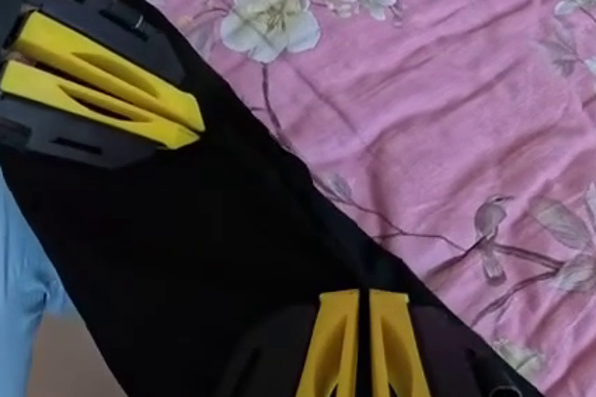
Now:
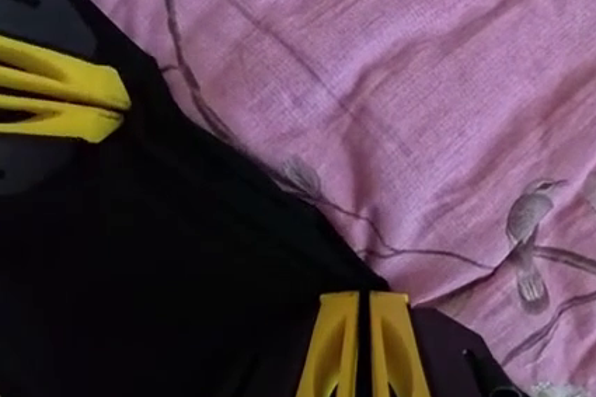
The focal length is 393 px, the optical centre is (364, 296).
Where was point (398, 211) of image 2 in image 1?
[402, 206]
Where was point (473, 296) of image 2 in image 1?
[452, 270]
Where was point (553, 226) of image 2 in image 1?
[508, 231]
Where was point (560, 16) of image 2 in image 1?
[513, 100]
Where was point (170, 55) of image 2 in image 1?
[261, 104]
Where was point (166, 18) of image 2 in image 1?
[261, 82]
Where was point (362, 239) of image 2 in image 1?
[375, 226]
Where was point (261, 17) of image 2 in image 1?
[323, 92]
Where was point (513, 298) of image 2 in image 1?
[480, 274]
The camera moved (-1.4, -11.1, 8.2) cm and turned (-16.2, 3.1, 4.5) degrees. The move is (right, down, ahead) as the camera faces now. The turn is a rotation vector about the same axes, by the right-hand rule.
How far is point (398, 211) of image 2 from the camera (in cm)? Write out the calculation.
Same point in image 1: (402, 206)
Lens distortion: small
Without the rotation = (402, 206) rotated by (16.2, -3.1, -4.5) degrees = (371, 76)
Shift in y = 76 - 211 = -135 px
Pixels from centre = 76 - 296 = -220 px
Depth = (focal length * move down - pixels from centre * move ahead) / shift = (393 * (-11.1) - (-220) * 8.2) / (-135) = (-4362.3 - (-1804)) / (-135) = -2558.3 / (-135) = 19.0 cm
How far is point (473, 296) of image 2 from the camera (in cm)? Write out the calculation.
Same point in image 1: (452, 270)
Lens distortion: small
Without the rotation = (452, 270) rotated by (16.2, -3.1, -4.5) degrees = (428, 148)
Shift in y = 148 - 296 = -148 px
Pixels from centre = 148 - 296 = -148 px
Depth = (focal length * move down - pixels from centre * move ahead) / shift = (393 * (-11.1) - (-148) * 8.2) / (-148) = (-4362.3 - (-1213.6)) / (-148) = -3148.7 / (-148) = 21.3 cm
